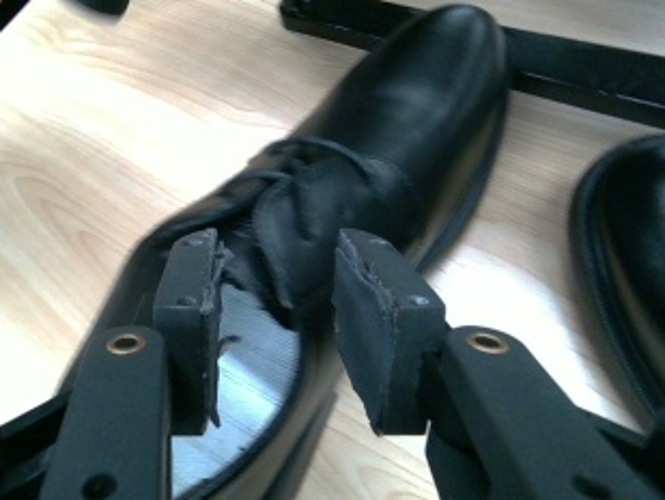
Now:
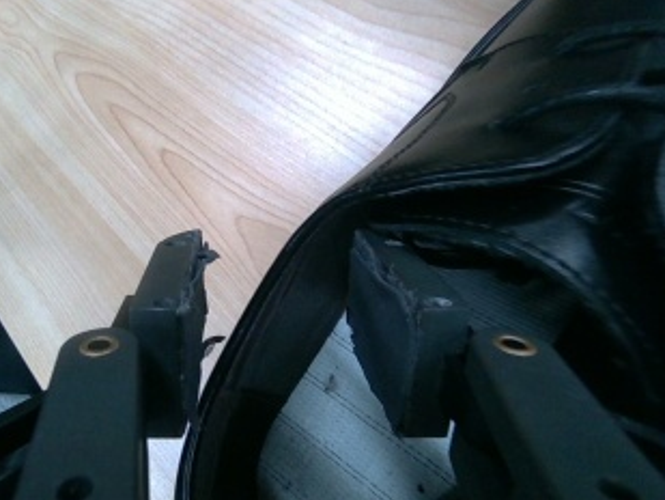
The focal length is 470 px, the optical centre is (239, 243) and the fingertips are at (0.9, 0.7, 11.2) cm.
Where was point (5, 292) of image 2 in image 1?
out of view
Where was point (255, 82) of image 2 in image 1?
[149, 178]
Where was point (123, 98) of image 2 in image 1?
[52, 194]
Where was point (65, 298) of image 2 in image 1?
[1, 354]
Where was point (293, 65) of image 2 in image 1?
[177, 165]
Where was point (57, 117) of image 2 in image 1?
out of view
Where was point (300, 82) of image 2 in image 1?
[181, 176]
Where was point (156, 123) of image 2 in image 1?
[76, 212]
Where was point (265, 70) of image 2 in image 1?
[157, 169]
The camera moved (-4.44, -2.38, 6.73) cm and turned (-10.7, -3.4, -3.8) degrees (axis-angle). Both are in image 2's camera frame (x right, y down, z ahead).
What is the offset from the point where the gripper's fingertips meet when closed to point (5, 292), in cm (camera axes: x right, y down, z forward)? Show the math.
In image 1: out of view, so can't triangulate
Depth: about 25.7 cm
Right of the camera = (x - centre x) * depth / focal length = (5 - 239) * 25.7 / 470 = -12.8 cm
Down from the camera = (y - centre y) * depth / focal length = (292 - 243) * 25.7 / 470 = 2.7 cm
Offset = (right, down, depth) - fingertips = (-12.8, 2.7, 25.7) - (0.9, 0.7, 11.2) = (-13.7, 2.0, 14.5) cm
Between the fingers? no
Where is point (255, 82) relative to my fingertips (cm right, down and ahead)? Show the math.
In image 1: (149, 178)
Lens distortion: small
Corrected for the turn = (149, 178) rotated by (10.7, 3.4, 3.8) degrees = (182, 81)
Shift in x = 182 - 255 = -73 px
Pixels from centre = 182 - 239 = -57 px
Depth = (focal length * move right - pixels from centre * move ahead) / shift = (470 * (-4.44) - (-57) * 6.73) / (-73) = (-2086.8 - (-383.61)) / (-73) = -1703.19 / (-73) = 23.3 cm
Right of the camera = (x - centre x) * depth / focal length = (255 - 239) * 23.3 / 470 = 0.8 cm
Down from the camera = (y - centre y) * depth / focal length = (82 - 243) * 23.3 / 470 = -8.0 cm
Offset = (right, down, depth) - fingertips = (0.8, -8.0, 23.3) - (0.9, 0.7, 11.2) = (-0.1, -8.7, 12.1) cm
Between the fingers? no
